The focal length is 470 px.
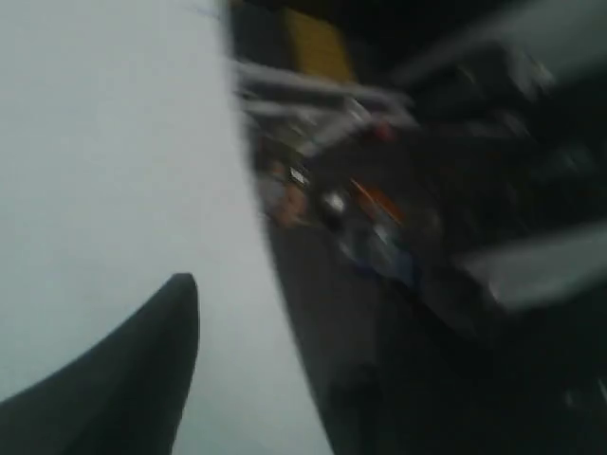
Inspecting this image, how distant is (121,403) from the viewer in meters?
0.07

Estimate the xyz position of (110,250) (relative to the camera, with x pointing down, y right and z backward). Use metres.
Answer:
(0.030, -0.126, -0.309)

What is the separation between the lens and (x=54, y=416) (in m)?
0.06

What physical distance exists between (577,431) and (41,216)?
11.91 inches

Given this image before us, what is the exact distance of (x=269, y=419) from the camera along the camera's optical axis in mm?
329

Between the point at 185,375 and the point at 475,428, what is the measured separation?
0.206 feet

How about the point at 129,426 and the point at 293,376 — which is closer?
the point at 129,426

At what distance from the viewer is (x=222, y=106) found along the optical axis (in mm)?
427

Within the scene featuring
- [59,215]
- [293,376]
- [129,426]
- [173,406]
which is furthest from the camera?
[293,376]

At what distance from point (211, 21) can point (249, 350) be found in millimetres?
315

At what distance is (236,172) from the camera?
40.6cm

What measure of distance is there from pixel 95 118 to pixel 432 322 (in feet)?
1.03

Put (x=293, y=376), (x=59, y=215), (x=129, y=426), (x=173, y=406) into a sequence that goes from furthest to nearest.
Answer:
(x=293, y=376)
(x=59, y=215)
(x=173, y=406)
(x=129, y=426)

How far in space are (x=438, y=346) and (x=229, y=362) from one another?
0.874 feet

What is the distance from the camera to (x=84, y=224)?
306mm

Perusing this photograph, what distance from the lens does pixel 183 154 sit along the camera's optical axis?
1.242 ft

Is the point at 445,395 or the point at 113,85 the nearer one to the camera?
the point at 445,395

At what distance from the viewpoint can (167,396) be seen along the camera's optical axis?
0.299 feet

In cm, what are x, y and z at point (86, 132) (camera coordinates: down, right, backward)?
(-5.2, -15.2, -33.3)

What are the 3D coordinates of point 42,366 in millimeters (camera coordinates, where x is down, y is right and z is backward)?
(88, -142, -258)

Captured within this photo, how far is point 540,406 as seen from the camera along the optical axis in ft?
0.23

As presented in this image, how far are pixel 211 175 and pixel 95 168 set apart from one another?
0.303 ft

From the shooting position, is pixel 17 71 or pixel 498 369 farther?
pixel 17 71
